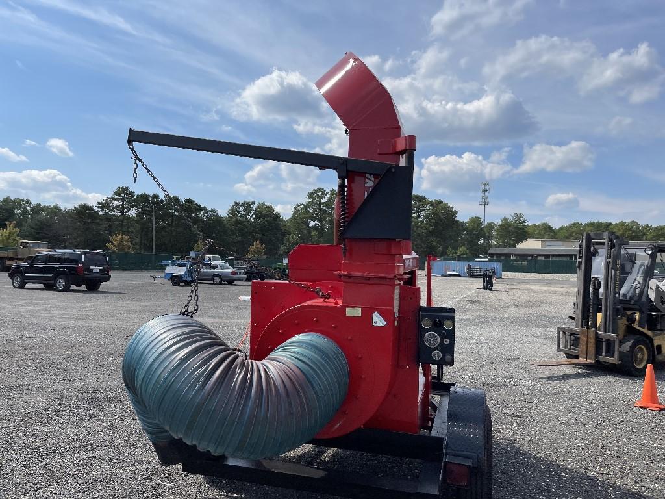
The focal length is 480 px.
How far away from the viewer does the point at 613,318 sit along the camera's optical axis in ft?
27.8

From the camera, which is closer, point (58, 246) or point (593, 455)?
point (593, 455)

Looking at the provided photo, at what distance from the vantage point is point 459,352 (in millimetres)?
9773

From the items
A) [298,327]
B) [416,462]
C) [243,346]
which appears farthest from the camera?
[243,346]

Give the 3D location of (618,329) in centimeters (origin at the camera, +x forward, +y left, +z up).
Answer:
(859, -516, -143)

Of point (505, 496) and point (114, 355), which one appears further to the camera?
point (114, 355)

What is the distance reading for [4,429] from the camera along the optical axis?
16.1 feet

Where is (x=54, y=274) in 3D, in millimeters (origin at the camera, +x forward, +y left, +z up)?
(21766, 12719, -1143)

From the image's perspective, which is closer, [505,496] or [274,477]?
[274,477]

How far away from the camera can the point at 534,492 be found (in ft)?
12.8

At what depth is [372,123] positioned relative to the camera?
3.41 metres

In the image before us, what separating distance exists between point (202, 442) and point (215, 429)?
0.11 metres

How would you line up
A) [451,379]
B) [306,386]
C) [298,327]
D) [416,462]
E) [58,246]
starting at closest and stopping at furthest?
[306,386] → [298,327] → [416,462] → [451,379] → [58,246]

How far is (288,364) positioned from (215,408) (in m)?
0.48

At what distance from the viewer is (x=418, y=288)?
11.5 ft

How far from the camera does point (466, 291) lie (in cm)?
2892

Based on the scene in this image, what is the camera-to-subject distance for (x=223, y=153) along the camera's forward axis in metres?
3.09

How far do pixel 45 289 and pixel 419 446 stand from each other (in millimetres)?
23548

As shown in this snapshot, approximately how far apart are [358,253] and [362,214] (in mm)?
278

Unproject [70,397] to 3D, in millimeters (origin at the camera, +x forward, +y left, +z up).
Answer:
(6039, 3323, -1874)

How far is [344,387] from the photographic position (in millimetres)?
3072

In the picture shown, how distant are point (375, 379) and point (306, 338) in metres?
0.56

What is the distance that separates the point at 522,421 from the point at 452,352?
3.03 meters
